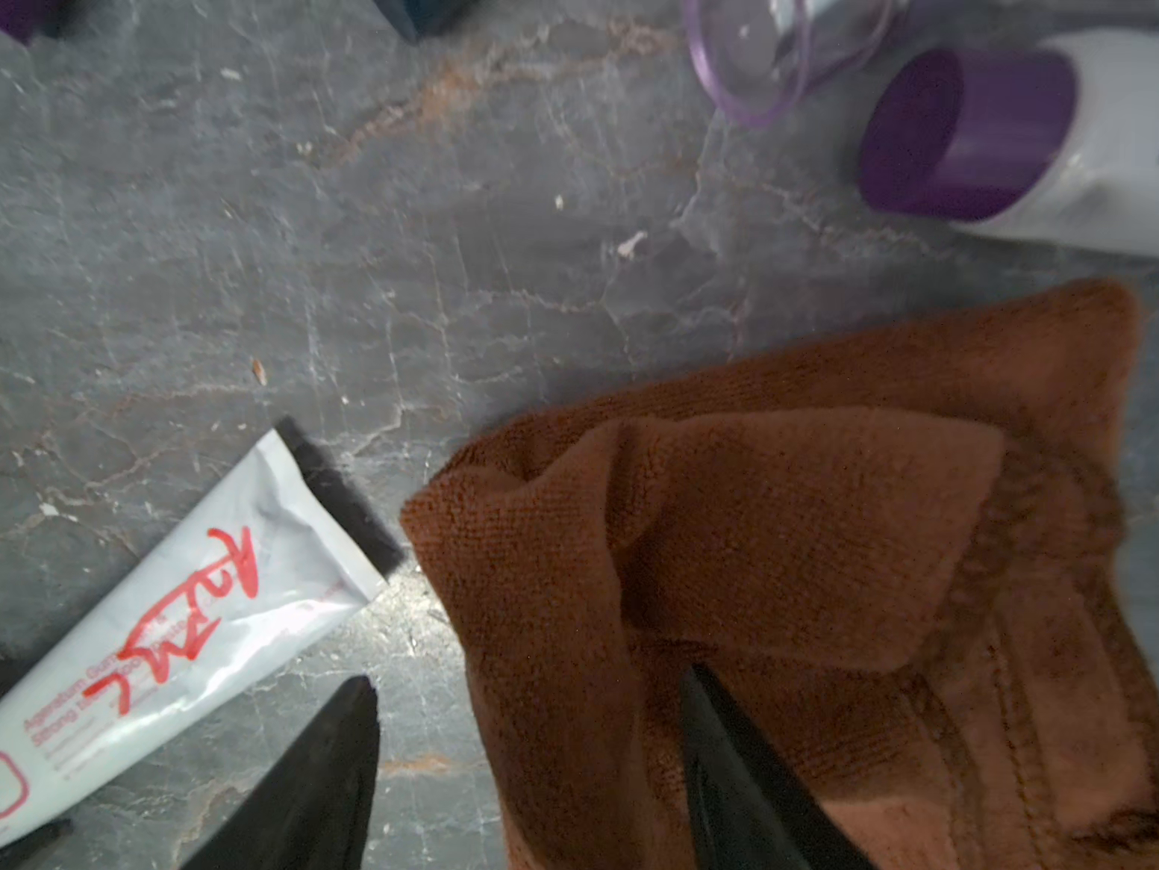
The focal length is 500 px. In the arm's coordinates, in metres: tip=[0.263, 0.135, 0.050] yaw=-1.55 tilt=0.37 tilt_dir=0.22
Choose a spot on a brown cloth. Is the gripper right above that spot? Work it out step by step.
Brown cloth: pixel (835, 520)
Where the gripper would land: (527, 726)
Error right in the picture ≈ 0.051 m
Error up in the picture ≈ 0.039 m
Picture right, in the arm's axes = (cos(yaw), sin(yaw)) = (cos(-1.55), sin(-1.55)) = (0.021, -1.000)
Picture up, in the arm's axes = (-sin(yaw), cos(yaw)) = (1.000, 0.021)
Move = error right × picture right + error up × picture up = 0.051 × (0.021, -1.000) + 0.039 × (1.000, 0.021) = (0.040, -0.050) m
New position = tip + move = (0.263, 0.135) + (0.040, -0.050) = (0.303, 0.085) m
Distance to move = √(0.040² + (-0.050)²) = 0.064 m
Lined up (within 0.02 m)? 0.064 ≥ 0.02, so no
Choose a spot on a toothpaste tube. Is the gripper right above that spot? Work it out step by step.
Toothpaste tube: pixel (258, 573)
Where the gripper would land: (527, 726)
Error right in the picture ≈ -0.075 m
Error up in the picture ≈ 0.013 m
Picture right, in the arm's axes = (cos(yaw), sin(yaw)) = (cos(-1.55), sin(-1.55)) = (0.021, -1.000)
Picture up, in the arm's axes = (-sin(yaw), cos(yaw)) = (1.000, 0.021)
Move = error right × picture right + error up × picture up = -0.075 × (0.021, -1.000) + 0.013 × (1.000, 0.021) = (0.011, 0.075) m
New position = tip + move = (0.263, 0.135) + (0.011, 0.075) = (0.274, 0.210) m
Distance to move = √(0.011² + 0.075²) = 0.076 m
Lined up (within 0.02 m)? 0.076 ≥ 0.02, so no
